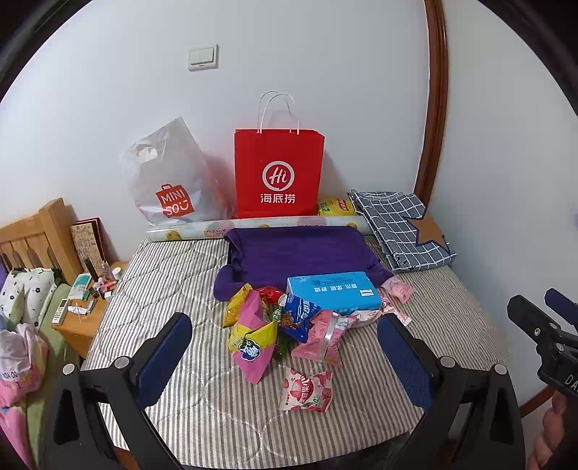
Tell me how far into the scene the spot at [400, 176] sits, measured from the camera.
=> About 0.732 meters.
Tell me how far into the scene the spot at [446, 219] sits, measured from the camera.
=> About 0.654 meters.
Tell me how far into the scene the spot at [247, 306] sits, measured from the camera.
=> About 0.307 meters.
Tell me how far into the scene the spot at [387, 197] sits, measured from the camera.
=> About 0.699 meters.
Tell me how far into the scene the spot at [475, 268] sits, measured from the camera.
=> About 0.530 meters.
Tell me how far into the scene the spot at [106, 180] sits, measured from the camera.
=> About 0.565 meters.
